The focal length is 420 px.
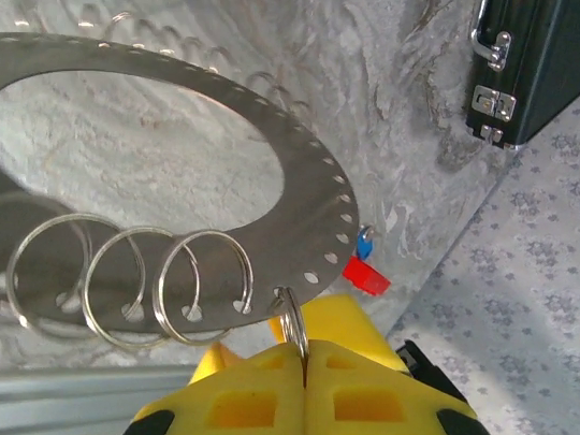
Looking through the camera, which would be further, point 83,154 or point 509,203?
point 509,203

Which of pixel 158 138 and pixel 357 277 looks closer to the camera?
pixel 158 138

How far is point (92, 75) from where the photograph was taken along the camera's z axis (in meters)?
0.195

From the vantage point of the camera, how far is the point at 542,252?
65.5cm

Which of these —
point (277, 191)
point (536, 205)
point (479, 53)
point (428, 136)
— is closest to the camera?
point (277, 191)

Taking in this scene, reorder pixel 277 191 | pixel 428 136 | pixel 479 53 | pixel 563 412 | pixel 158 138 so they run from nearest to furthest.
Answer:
pixel 158 138 → pixel 277 191 → pixel 479 53 → pixel 428 136 → pixel 563 412

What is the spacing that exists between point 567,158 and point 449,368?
1.289 ft

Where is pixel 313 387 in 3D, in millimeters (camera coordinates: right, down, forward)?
(4, 28, 70)

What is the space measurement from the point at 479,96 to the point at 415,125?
7.0cm

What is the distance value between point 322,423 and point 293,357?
20 millimetres

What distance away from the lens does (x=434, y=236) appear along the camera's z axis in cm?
58.4

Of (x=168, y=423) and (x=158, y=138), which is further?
(x=158, y=138)

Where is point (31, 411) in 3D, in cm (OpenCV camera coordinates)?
(-17.0, 12.8, 28.0)

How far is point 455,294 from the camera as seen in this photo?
2.324ft

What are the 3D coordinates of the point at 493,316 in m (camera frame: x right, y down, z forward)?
(0.324, 0.157, 0.668)

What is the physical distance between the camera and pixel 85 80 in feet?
0.635

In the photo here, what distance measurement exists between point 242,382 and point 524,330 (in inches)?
27.18

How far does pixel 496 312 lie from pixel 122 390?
0.571 m

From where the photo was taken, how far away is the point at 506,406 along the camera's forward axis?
62.7 centimetres

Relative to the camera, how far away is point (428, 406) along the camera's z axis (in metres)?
0.064

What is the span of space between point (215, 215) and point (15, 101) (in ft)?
0.460

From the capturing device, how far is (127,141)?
0.732 feet

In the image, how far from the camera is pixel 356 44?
0.294m
